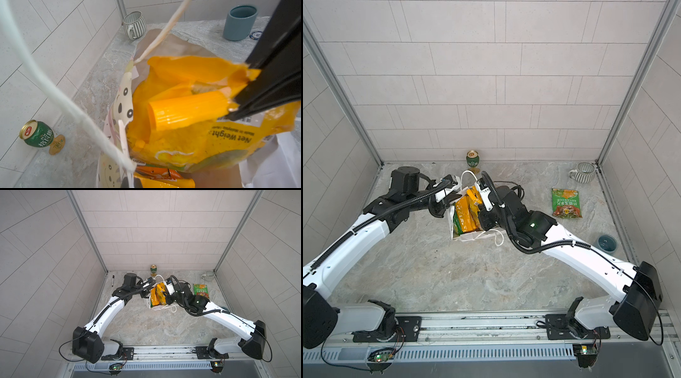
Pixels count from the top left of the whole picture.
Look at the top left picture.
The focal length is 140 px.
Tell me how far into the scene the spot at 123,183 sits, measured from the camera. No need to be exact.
I'd estimate 8 centimetres.
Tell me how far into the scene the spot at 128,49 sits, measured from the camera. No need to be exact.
I'd estimate 63 centimetres.
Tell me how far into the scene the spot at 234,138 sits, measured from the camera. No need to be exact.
I'd estimate 13 centimetres.
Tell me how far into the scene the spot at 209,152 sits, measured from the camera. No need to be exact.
I'd estimate 13 centimetres.
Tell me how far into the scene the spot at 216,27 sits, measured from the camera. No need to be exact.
I'd estimate 60 centimetres.
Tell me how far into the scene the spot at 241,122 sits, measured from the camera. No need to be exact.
I'd estimate 12 centimetres.
